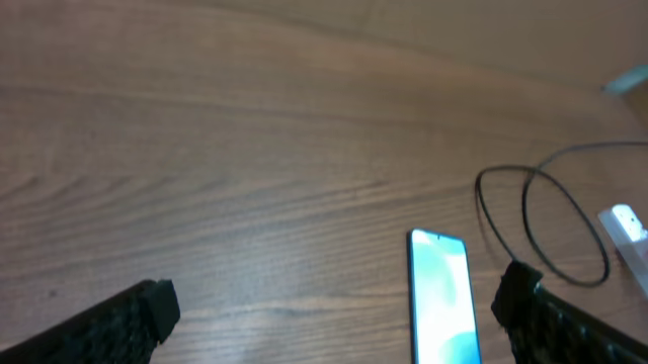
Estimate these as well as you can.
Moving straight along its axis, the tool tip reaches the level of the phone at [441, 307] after 175 mm.
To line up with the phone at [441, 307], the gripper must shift right.
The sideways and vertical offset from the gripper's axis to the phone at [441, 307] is 120 mm right and 191 mm down.
